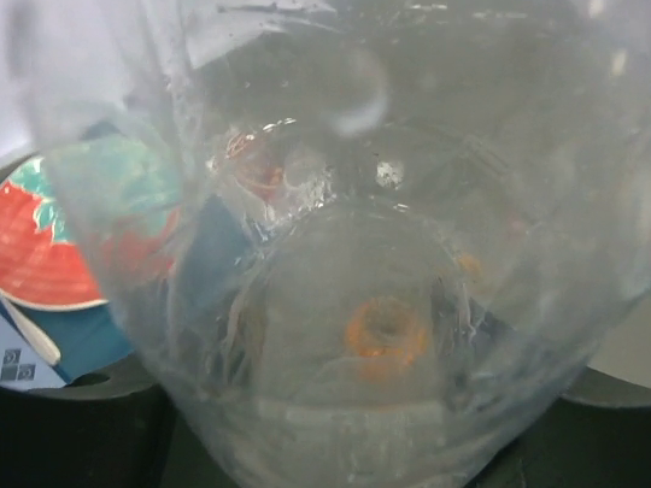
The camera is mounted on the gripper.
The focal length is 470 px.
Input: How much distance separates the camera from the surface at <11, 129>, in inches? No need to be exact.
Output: approximately 23 in
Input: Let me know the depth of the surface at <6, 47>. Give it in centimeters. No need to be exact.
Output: approximately 52 cm
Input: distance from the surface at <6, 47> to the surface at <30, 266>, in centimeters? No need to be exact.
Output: approximately 25 cm
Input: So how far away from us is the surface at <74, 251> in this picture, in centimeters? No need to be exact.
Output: approximately 50 cm
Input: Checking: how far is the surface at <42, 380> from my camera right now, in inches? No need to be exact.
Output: approximately 18 in
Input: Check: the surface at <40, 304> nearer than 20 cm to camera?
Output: no
